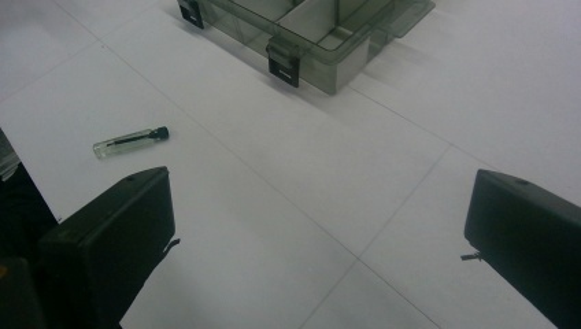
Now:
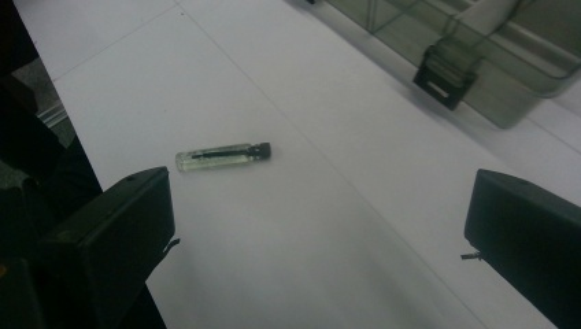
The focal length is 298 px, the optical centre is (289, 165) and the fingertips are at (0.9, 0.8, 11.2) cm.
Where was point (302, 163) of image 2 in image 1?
[192, 138]
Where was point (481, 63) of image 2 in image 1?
[298, 50]
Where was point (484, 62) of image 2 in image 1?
[299, 49]
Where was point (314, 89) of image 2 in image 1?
[202, 87]
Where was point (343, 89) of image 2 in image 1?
[223, 85]
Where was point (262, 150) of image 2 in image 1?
[160, 132]
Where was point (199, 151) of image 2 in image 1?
[111, 140]
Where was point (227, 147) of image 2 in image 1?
[132, 134]
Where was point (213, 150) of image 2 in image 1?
[121, 137]
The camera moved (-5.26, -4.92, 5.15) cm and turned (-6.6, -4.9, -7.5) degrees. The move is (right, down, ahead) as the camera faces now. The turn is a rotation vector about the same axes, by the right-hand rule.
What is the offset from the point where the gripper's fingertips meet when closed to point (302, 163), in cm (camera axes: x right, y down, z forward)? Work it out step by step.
Same point in image 1: (192, 138)
Lens distortion: small
With the camera's turn undone = (192, 138) rotated by (6.6, 4.9, 7.5) degrees = (224, 93)
Shift in x = 224 - 302 = -78 px
Pixels from centre = 224 - 289 = -65 px
Depth = (focal length * move right - pixels from centre * move ahead) / shift = (298 * (-5.26) - (-65) * 5.15) / (-78) = (-1567.48 - (-334.75)) / (-78) = -1232.73 / (-78) = 15.8 cm
Right of the camera = (x - centre x) * depth / focal length = (302 - 289) * 15.8 / 298 = 0.7 cm
Down from the camera = (y - centre y) * depth / focal length = (163 - 165) * 15.8 / 298 = -0.1 cm
From the fingertips = (right, down, depth) - fingertips = (0.7, -0.1, 15.8) - (0.9, 0.8, 11.2) = (-0.2, -0.9, 4.6) cm
Would closing now pinch that exact spot? no
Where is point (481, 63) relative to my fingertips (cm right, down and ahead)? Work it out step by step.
Same point in image 1: (298, 50)
Lens distortion: small
With the camera's turn undone = (298, 50) rotated by (6.6, 4.9, 7.5) degrees = (343, 11)
Shift in x = 343 - 481 = -138 px
Pixels from centre = 343 - 289 = 54 px
Depth = (focal length * move right - pixels from centre * move ahead) / shift = (298 * (-5.26) - 54 * 5.15) / (-138) = (-1567.48 - 278.1) / (-138) = -1845.58 / (-138) = 13.4 cm
Right of the camera = (x - centre x) * depth / focal length = (481 - 289) * 13.4 / 298 = 8.6 cm
Down from the camera = (y - centre y) * depth / focal length = (63 - 165) * 13.4 / 298 = -4.6 cm
From the fingertips = (right, down, depth) - fingertips = (8.6, -4.6, 13.4) - (0.9, 0.8, 11.2) = (7.7, -5.4, 2.2) cm
Would closing now pinch that exact spot? no
